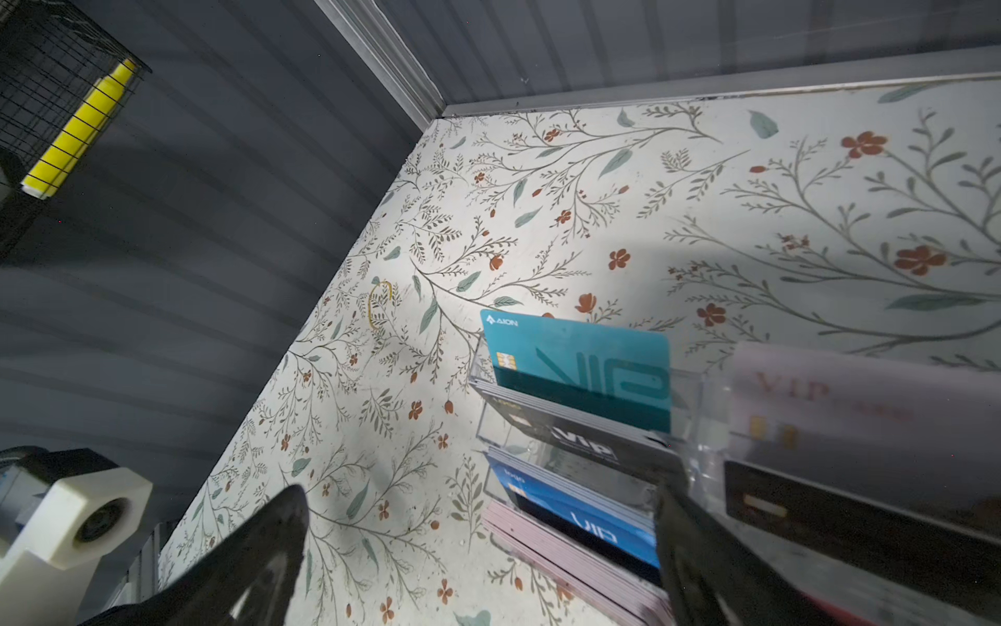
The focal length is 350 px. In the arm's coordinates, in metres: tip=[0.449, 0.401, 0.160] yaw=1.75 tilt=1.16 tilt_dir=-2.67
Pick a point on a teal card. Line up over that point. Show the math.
Teal card: pixel (596, 368)
Spot straight below the gripper: (588, 527)
Error right in the image: about 0.026 m
Error up in the image: about 0.048 m
Image right, in the arm's axes = (cos(yaw), sin(yaw)) = (cos(1.75), sin(1.75)) = (-0.178, 0.984)
Image up, in the arm's axes = (-sin(yaw), cos(yaw)) = (-0.984, -0.178)
Move = error right * image right + error up * image up = 0.026 * (-0.178, 0.984) + 0.048 * (-0.984, -0.178) = (-0.052, 0.017) m
Target = tip + move = (0.449, 0.401) + (-0.052, 0.017) = (0.397, 0.418) m
Distance to move = sqrt((-0.052)^2 + 0.017^2) = 0.055 m
Lined up before the move (within 0.02 m)? 0.055 >= 0.02, so no
